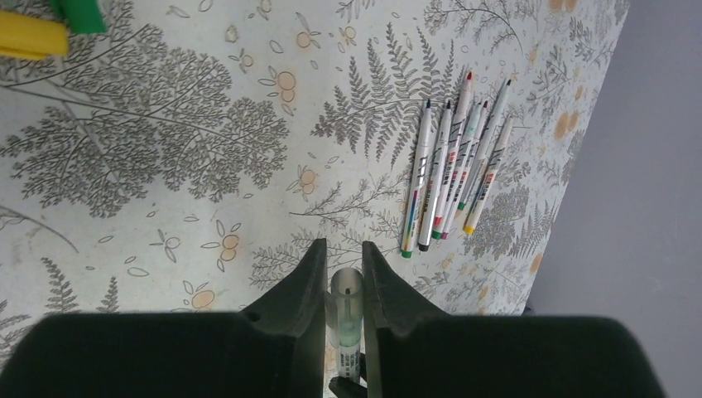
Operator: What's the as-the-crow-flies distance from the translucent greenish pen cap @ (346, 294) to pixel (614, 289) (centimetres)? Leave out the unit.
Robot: 65.1
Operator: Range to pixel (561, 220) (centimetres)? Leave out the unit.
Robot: 64.0
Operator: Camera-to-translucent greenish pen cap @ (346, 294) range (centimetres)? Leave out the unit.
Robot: 12.8
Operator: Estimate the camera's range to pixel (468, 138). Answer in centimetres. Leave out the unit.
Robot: 32.3
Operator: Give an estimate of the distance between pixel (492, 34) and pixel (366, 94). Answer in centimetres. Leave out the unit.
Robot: 15.4
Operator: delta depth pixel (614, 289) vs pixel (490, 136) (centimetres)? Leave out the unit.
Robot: 24.6
